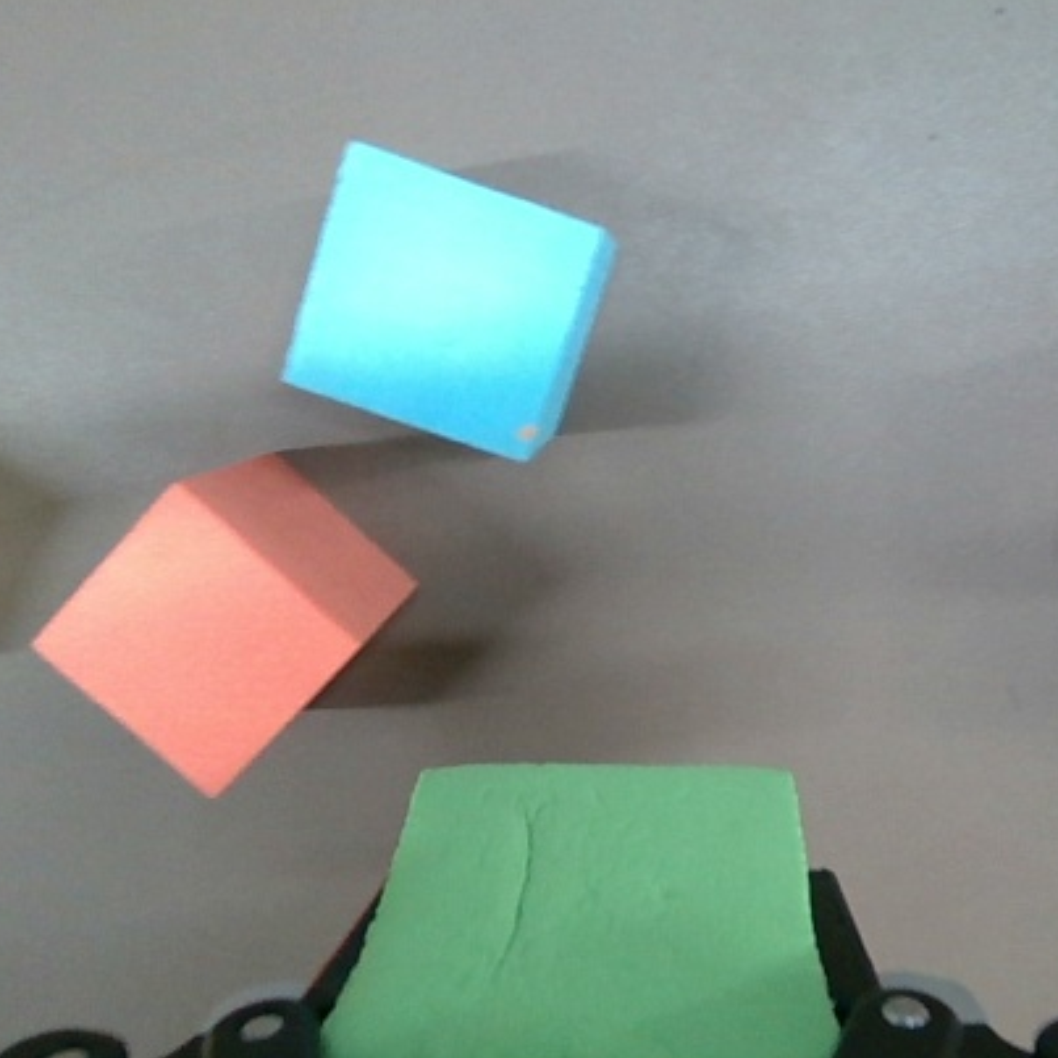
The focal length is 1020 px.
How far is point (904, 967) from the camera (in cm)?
34.0
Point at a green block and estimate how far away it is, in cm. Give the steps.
Pixel: (586, 983)
Endpoints: (358, 964), (820, 964)
Span in pixels = 820 − 358 = 462 px
Physical span ≈ 5.7 cm
Depth = focal length × physical span ÷ span in pixels = 1020 × 5.7 ÷ 462 = 12.6 cm
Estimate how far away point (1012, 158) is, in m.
0.284
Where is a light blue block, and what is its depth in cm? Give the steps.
Pixel: (452, 292)
Endpoints: (316, 261), (580, 349)
Span in pixels = √((580 − 316)² + (349 − 261)²) = 278 px
Physical span ≈ 6.4 cm
Depth = focal length × physical span ÷ span in pixels = 1020 × 6.4 ÷ 278 = 23.5 cm
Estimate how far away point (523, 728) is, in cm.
32.2
